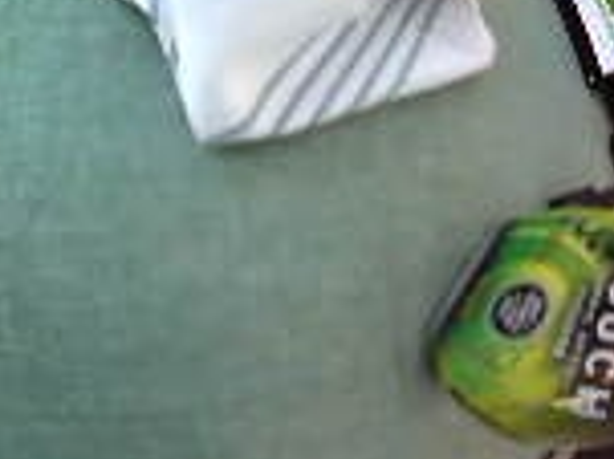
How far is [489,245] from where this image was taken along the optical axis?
16.1 cm

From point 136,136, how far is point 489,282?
0.553 ft

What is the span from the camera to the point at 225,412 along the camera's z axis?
130 millimetres

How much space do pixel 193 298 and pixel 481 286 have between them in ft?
0.424

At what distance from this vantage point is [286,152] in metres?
0.134

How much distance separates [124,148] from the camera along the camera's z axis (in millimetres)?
117

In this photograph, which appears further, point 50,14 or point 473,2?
point 473,2

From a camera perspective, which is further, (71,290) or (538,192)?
(538,192)

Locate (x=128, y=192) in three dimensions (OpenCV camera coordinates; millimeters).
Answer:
(-70, -12, 118)

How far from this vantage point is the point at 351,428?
0.146 m

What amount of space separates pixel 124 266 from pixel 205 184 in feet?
0.152

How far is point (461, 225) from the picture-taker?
159 mm

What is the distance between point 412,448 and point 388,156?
0.528 feet

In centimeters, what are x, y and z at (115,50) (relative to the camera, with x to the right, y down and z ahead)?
(-8.3, -7.3, 11.3)

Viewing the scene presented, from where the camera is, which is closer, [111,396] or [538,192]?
[111,396]

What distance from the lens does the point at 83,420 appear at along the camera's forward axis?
112 millimetres

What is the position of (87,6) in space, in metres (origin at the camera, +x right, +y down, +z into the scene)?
(-0.104, -0.099, 0.107)

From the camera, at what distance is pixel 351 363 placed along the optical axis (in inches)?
5.70

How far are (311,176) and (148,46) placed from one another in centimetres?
9.1

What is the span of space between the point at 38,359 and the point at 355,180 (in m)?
0.162

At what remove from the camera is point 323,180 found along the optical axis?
138 mm
